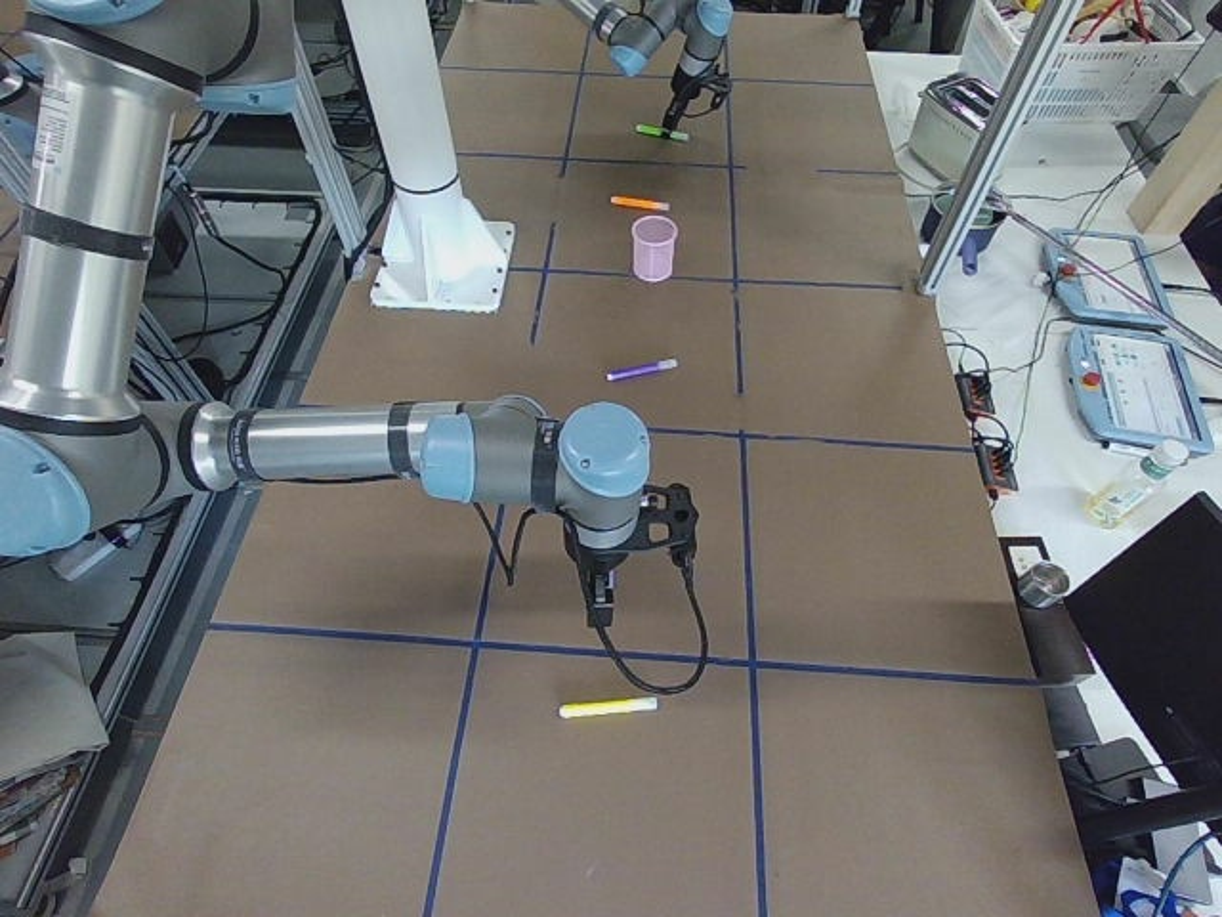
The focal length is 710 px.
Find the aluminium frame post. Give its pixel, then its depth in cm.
(1009, 127), 113.0 cm
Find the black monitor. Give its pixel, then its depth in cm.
(1150, 619), 85.7 cm
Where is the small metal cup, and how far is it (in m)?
(1043, 585), 1.088 m
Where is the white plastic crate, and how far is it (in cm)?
(1116, 60), 184.4 cm
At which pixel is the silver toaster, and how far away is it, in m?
(951, 111), 1.770 m
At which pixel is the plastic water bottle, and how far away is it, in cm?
(1129, 486), 118.1 cm
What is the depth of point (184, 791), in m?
0.913
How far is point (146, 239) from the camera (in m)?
0.587
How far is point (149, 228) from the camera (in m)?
0.587
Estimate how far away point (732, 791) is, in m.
0.913
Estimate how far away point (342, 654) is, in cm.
101.4
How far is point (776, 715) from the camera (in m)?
0.967
